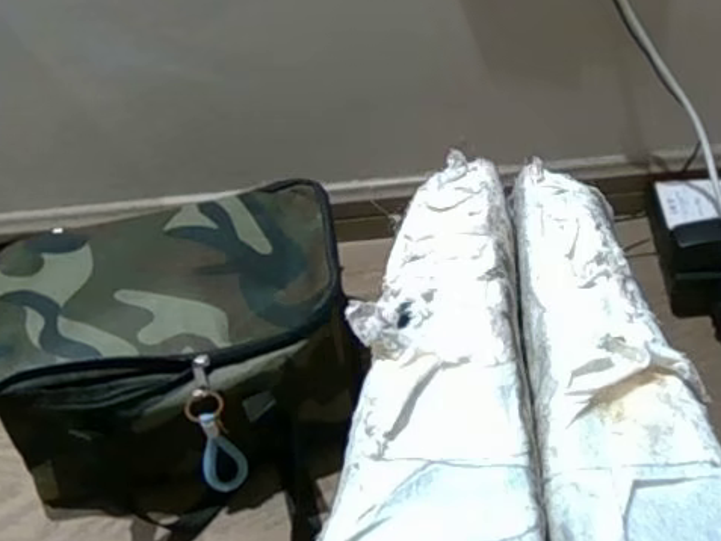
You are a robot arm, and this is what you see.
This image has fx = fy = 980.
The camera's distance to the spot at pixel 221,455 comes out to 83.7cm.
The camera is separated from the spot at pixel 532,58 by 95.0cm.
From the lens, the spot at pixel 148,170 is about 106.4cm away.
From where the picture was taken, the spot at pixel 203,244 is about 87.2cm away.
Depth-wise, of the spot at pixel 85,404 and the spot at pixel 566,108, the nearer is the spot at pixel 85,404.
